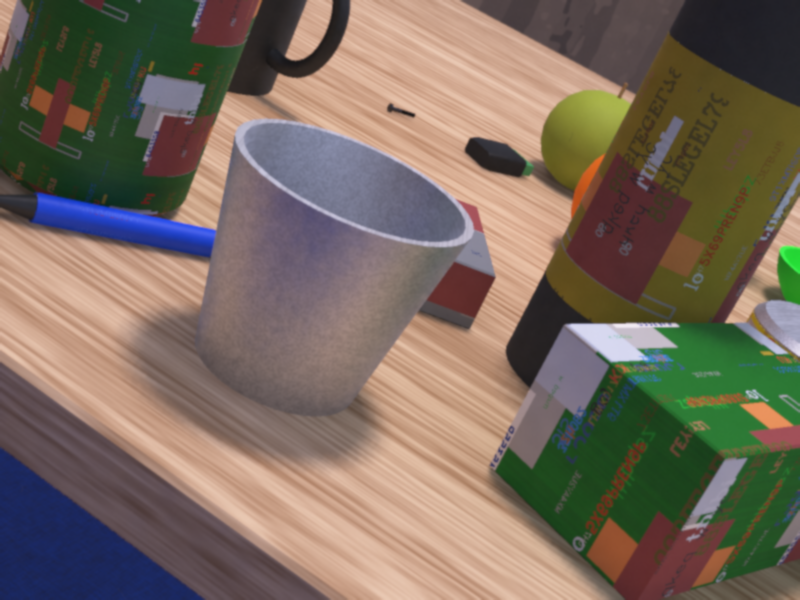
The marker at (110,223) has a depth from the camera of 482 mm.
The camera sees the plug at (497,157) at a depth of 783 mm.
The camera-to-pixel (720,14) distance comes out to 468 mm.
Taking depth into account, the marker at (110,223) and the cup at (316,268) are 121 mm apart.
